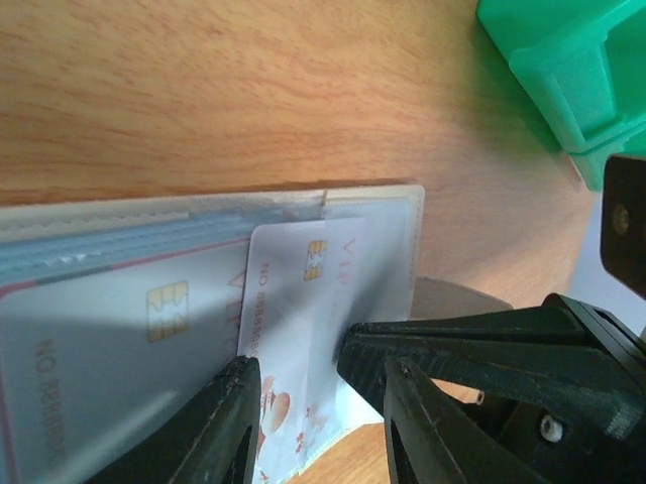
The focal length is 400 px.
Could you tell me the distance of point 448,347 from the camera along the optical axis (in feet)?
0.401

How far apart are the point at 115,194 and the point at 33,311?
0.025 metres

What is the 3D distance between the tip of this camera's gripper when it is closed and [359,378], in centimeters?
4.0

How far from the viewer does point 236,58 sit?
0.284 feet

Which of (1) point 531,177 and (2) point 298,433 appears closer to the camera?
(2) point 298,433

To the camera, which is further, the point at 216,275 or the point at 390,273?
the point at 390,273

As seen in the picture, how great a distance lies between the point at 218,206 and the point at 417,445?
6.3cm

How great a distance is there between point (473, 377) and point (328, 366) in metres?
0.046

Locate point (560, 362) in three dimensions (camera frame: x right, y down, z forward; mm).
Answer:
(69, 35, 112)

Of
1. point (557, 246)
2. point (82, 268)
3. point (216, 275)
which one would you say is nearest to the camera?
point (82, 268)

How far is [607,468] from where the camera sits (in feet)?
0.331

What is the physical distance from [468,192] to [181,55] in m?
0.161

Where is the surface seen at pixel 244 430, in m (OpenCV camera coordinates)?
(-0.016, 0.040, 0.083)

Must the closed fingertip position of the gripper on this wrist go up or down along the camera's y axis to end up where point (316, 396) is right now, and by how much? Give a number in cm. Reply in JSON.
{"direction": "down", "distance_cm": 1.9}

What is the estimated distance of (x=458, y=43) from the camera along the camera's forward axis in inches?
6.14

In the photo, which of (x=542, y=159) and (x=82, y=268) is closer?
(x=82, y=268)

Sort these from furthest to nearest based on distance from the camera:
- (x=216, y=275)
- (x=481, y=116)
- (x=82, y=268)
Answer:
1. (x=481, y=116)
2. (x=216, y=275)
3. (x=82, y=268)

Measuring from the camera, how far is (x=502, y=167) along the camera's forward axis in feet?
0.749

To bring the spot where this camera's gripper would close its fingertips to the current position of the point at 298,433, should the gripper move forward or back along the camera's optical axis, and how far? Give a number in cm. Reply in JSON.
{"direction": "forward", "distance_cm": 3.3}

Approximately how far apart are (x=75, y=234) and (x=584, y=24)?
0.508 ft

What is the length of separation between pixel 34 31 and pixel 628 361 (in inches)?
6.34

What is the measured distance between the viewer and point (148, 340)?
75 mm

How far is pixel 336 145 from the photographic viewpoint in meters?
0.118

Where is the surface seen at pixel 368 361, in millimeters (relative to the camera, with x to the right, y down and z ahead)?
(16, 40, 129)

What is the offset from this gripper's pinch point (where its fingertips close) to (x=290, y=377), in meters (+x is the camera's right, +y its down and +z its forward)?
(-0.009, 0.007, 0.021)

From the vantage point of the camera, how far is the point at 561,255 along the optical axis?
44.4cm

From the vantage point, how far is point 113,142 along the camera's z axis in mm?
73
